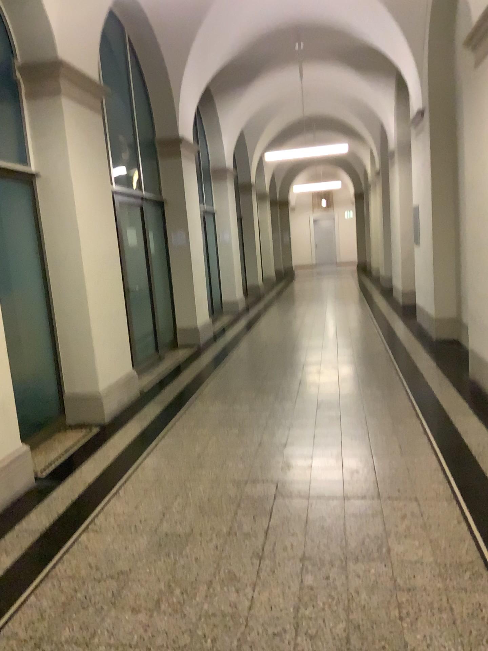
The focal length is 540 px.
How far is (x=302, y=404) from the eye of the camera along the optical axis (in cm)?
477

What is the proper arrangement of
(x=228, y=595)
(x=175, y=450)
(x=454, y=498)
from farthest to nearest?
(x=175, y=450) → (x=454, y=498) → (x=228, y=595)

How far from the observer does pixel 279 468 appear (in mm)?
3547

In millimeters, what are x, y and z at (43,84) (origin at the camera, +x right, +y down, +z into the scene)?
(-1642, -1926, 4441)

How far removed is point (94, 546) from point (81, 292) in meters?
2.47

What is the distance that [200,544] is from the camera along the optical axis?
8.93ft

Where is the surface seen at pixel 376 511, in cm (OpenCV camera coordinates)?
(72, 104, 291)

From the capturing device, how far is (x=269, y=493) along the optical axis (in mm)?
3209

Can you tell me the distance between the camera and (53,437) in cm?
445

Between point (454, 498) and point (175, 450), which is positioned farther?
point (175, 450)

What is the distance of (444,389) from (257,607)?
3059 mm

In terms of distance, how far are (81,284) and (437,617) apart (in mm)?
3689

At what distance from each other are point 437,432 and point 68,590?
2.65 metres

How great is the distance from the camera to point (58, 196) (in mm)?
4578

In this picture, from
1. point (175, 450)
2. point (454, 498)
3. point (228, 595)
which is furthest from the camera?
point (175, 450)

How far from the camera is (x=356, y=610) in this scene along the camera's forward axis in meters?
2.17

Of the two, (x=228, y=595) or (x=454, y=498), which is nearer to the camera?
(x=228, y=595)

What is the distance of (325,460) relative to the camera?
361 cm

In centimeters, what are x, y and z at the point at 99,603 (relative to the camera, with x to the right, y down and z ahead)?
(-62, 123, 234)

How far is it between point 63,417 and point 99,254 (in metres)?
1.50

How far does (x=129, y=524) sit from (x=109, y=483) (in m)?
0.60

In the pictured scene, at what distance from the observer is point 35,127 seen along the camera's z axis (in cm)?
450
